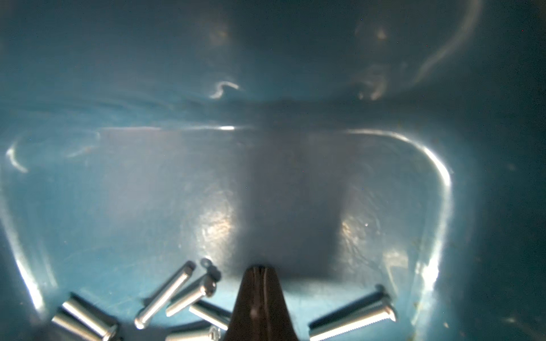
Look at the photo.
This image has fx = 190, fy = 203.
Up or down relative to the camera picture to get the arm pointing at the short screw at (61, 320)?

down

To point the jaws dead-on at the thin screw at (143, 318), how much should they move horizontally and vertically in the tool frame?

left 0.070 metres; down 0.032 metres

Tell me the sideways offset of the short screw at (61, 320) relative to the end effector.

left 0.126 metres

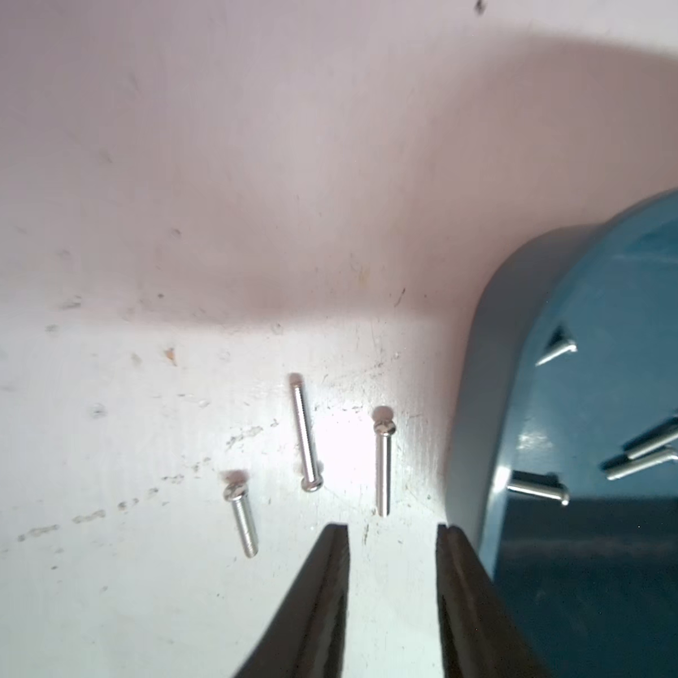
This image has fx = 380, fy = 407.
Tell me the sideways offset of the thin silver screw at (235, 492) relative to the end effector.

left 0.062 metres

